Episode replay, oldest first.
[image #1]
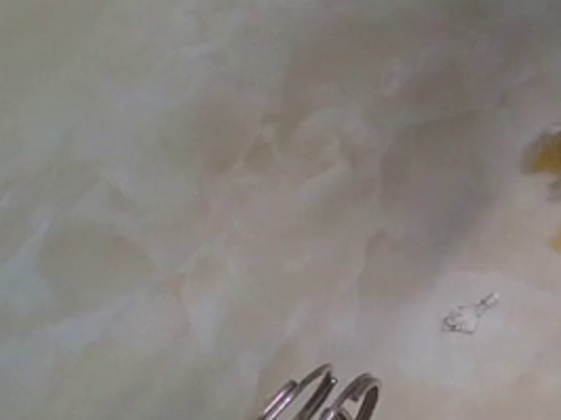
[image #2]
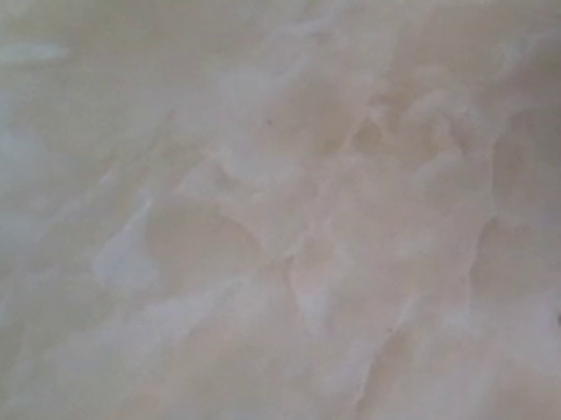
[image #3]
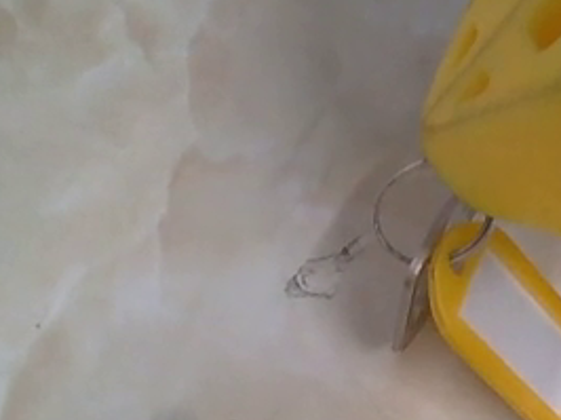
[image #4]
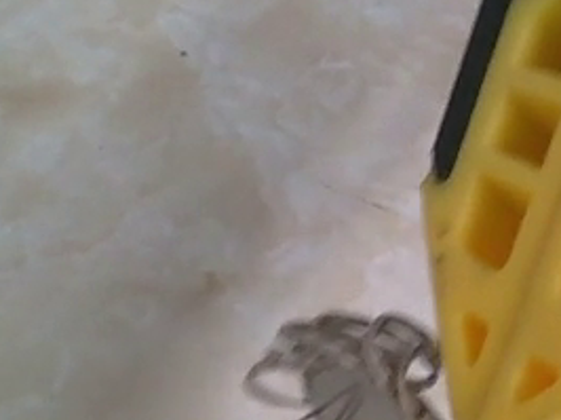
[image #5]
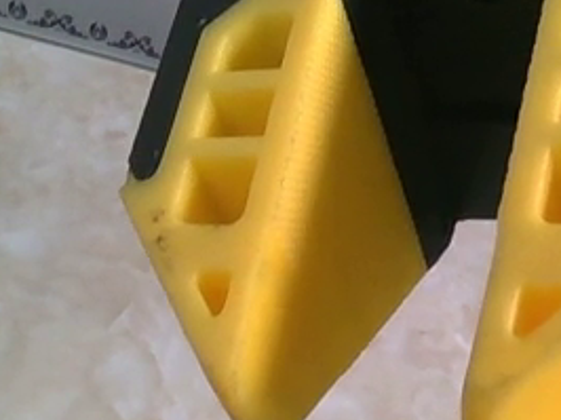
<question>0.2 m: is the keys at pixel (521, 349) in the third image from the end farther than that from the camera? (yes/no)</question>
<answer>No.</answer>
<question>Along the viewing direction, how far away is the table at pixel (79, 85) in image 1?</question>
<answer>It's 0.231 m away.</answer>
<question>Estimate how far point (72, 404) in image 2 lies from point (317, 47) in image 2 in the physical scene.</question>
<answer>~0.107 m</answer>
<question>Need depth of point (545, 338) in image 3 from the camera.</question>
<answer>It's roughly 0.131 m from the lens.</answer>
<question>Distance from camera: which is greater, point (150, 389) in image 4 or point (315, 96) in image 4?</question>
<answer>The more distant is point (315, 96) in image 4.</answer>
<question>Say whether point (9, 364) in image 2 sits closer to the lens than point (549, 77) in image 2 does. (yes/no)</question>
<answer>Yes.</answer>
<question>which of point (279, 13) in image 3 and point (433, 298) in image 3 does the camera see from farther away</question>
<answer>It would be point (279, 13) in image 3.</answer>
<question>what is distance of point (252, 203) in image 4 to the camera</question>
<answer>That's 0.361 m.</answer>
